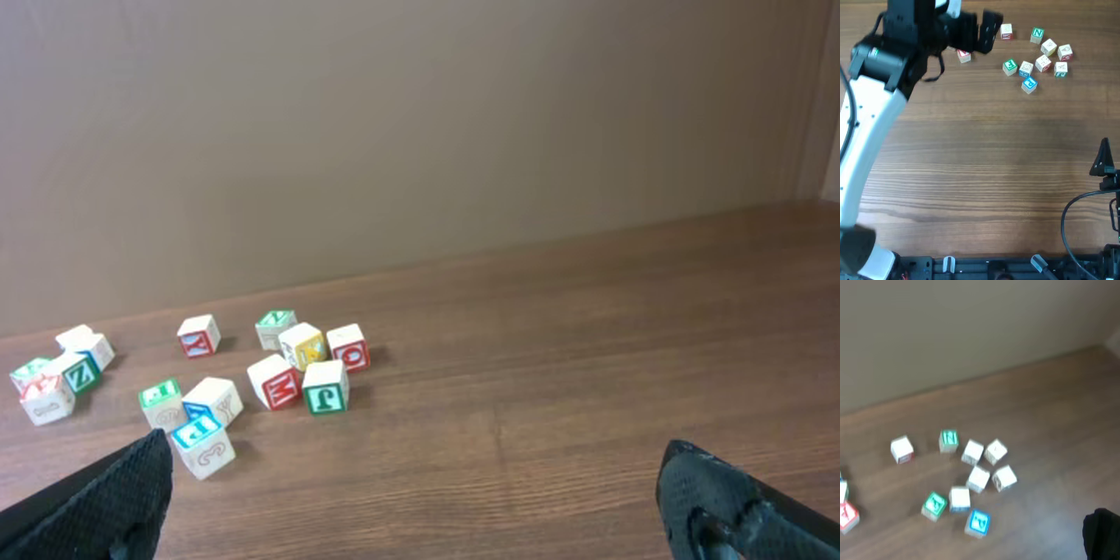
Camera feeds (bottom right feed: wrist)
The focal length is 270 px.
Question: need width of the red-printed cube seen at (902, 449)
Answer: 3.7 cm

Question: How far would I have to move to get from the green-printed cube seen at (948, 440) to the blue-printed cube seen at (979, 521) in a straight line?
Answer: 15.3 cm

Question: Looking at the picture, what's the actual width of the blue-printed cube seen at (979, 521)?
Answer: 3.5 cm

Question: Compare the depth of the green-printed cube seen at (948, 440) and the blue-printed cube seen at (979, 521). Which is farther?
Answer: the green-printed cube

